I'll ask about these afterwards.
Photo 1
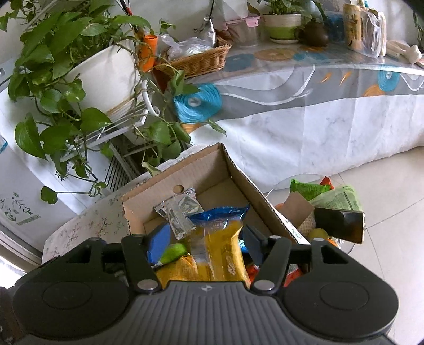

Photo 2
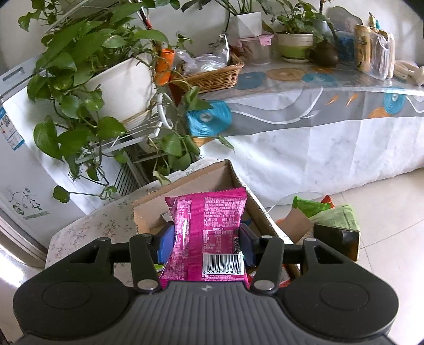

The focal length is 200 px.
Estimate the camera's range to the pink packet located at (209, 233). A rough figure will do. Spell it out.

Thirteen centimetres.

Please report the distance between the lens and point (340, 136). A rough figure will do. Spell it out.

Forty-five centimetres.

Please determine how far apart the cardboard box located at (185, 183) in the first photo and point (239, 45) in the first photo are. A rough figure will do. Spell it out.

Fifty centimetres.

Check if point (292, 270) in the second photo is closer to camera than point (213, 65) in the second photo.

Yep.

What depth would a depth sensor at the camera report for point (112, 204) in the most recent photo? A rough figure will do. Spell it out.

Forty-nine centimetres.

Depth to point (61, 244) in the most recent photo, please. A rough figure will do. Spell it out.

Forty-three centimetres.

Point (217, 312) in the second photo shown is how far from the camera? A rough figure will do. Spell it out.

Four centimetres.

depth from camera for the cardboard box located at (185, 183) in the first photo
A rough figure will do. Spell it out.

Thirty-three centimetres.

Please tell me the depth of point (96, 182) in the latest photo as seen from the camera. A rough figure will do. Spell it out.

Fifty-three centimetres.

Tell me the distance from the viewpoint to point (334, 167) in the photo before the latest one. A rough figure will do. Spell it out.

Fifty-eight centimetres.

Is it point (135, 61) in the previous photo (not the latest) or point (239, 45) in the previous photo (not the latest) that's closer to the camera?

Point (135, 61) in the previous photo (not the latest).

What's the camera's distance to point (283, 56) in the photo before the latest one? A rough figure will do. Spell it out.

Forty-one centimetres.

